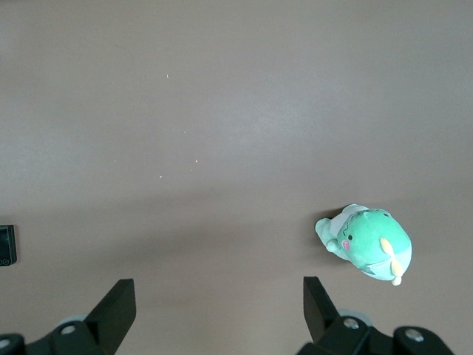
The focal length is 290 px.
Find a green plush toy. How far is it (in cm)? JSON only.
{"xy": [363, 234], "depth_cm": 43.0}
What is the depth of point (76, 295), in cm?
60.8
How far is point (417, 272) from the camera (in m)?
0.612
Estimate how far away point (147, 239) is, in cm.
59.9
